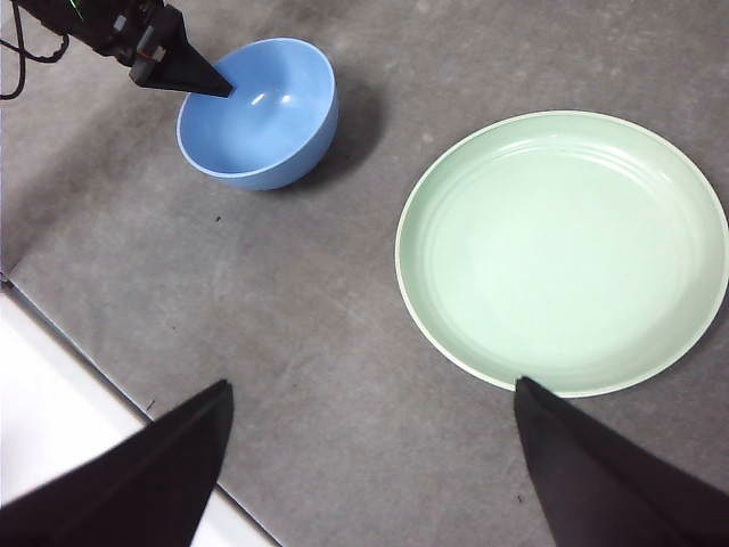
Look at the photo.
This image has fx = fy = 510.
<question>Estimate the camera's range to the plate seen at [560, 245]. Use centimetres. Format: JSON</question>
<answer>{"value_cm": 34.4}</answer>
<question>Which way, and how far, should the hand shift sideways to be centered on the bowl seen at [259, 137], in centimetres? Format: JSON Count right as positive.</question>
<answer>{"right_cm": -10.0}</answer>
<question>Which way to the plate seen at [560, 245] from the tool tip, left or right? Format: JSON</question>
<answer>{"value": "right"}</answer>
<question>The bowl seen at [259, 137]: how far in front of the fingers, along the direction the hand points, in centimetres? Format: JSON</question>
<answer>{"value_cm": 35.8}</answer>
